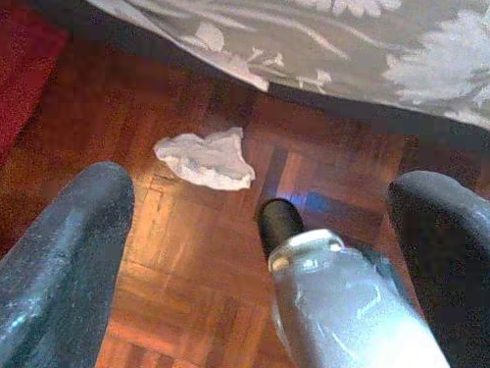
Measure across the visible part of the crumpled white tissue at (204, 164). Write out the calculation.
True span ≈ 8.2 cm
Opposite edges: (201, 137), (207, 187)
Span in the image = sqrt((207 - 201)^2 + (187 - 137)^2) = 50 px
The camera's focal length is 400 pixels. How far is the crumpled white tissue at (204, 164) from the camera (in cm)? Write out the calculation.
Distance from the camera = focal length * true span / span in the image = 400 * 8.2 / 50 = 65.6 cm
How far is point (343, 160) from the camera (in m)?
0.659
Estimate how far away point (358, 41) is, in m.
0.325
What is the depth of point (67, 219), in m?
0.070
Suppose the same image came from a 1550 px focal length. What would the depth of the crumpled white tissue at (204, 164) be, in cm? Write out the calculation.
Distance from the camera = focal length * true span / span in the image = 1550 * 8.2 / 50 = 254.2 cm
